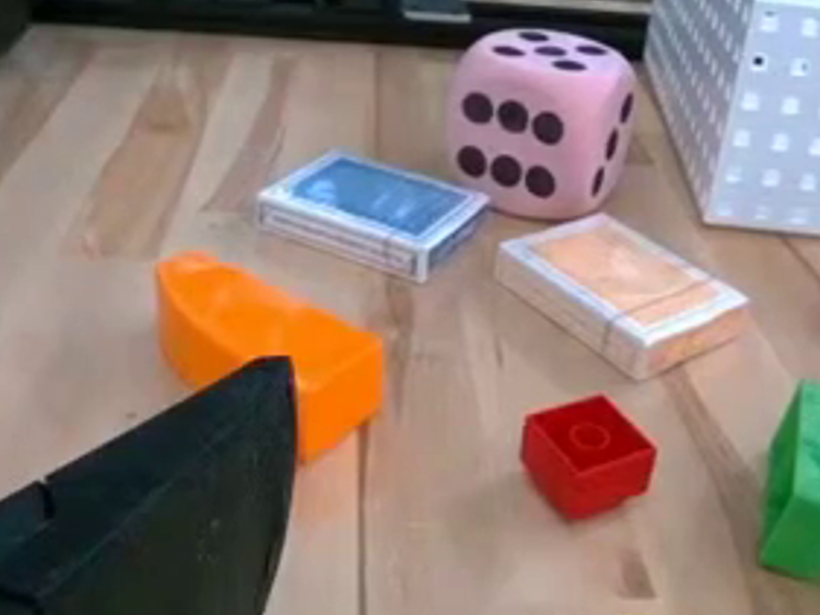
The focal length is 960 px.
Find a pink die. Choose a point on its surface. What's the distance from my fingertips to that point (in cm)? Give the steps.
Where the fingertips would meet: at (608, 407), depth ~ 10.9 cm
Pink die: at (538, 123), depth ~ 46.1 cm
Forward = object depth - fingertip depth = 46.1 - 10.9 = 35.2 cm
Right of the fingertips ~ 0.0 cm
Down from the fingertips ~ -7.7 cm
Total distance = sqrt(forward**2 + right**2 + down**2) = sqrt(35.2**2 + 0.0**2 + (-7.7)**2) = 36.0 cm
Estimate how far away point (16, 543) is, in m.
0.07
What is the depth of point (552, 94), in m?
0.46
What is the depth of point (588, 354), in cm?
39.3
